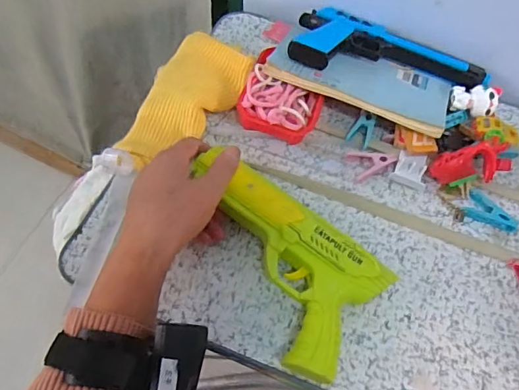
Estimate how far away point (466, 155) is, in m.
0.462
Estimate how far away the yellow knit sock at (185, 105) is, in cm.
49.9
